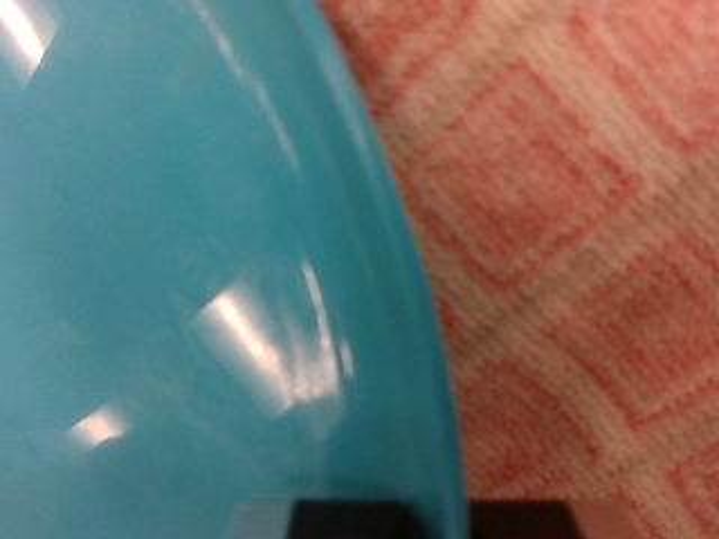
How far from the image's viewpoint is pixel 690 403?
0.234 ft

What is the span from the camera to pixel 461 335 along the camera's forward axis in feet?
0.242

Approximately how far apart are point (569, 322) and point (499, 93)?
2.5 centimetres

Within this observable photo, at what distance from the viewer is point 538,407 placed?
0.249 feet

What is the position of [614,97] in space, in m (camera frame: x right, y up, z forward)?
(0.022, 0.016, 0.064)

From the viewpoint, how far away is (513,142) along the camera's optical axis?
2.66 inches

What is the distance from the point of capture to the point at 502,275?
7.1cm

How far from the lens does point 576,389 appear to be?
74 millimetres

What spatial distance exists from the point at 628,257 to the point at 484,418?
24 mm

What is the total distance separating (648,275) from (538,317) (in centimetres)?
1.2

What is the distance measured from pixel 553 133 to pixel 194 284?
0.042m

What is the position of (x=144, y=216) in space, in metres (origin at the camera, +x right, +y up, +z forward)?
(-0.025, 0.006, 0.076)

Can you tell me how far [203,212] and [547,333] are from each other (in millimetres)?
39

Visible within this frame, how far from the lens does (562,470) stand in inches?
3.03

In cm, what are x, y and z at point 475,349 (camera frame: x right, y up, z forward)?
(1.1, -0.9, 7.4)

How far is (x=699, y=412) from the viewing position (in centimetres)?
7.1

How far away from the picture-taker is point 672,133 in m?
0.064
